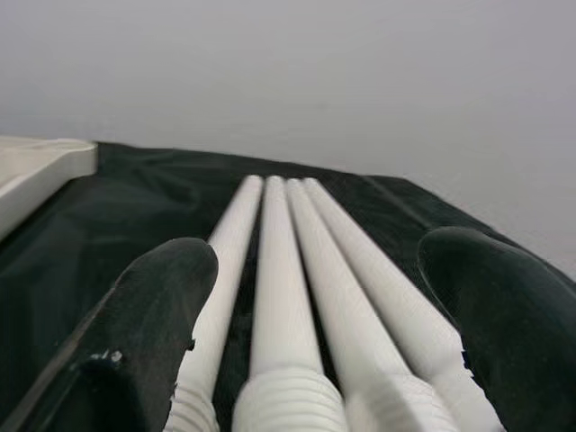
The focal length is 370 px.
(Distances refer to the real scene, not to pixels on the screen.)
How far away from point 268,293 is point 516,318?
16.8 cm

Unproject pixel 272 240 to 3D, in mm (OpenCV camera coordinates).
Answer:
(-11, 25, 297)

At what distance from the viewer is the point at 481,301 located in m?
0.074

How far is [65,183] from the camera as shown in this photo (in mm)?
412

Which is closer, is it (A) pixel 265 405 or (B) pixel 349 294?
(A) pixel 265 405

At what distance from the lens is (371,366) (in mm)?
164

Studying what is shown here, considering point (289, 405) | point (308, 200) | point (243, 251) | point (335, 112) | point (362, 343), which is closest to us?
point (289, 405)

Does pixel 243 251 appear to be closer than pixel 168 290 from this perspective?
No

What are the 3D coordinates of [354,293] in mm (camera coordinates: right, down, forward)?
(44, 54, 232)

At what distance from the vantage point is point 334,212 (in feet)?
1.254

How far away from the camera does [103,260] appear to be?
26.4cm

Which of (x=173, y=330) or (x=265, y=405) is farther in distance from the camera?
(x=265, y=405)

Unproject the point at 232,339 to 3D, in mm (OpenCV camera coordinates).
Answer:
(-30, 74, 206)

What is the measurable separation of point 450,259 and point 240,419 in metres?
0.102

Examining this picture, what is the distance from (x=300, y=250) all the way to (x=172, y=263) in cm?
23.6

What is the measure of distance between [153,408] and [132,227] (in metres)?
0.282

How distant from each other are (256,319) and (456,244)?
139mm

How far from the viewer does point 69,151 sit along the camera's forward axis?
16.84 inches

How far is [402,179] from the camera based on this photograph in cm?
69.2

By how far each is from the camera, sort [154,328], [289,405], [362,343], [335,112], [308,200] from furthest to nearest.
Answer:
[335,112]
[308,200]
[362,343]
[289,405]
[154,328]

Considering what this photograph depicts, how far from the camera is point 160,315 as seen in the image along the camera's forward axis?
0.213ft

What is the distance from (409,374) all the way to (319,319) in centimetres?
7.4

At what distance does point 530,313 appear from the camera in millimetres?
63
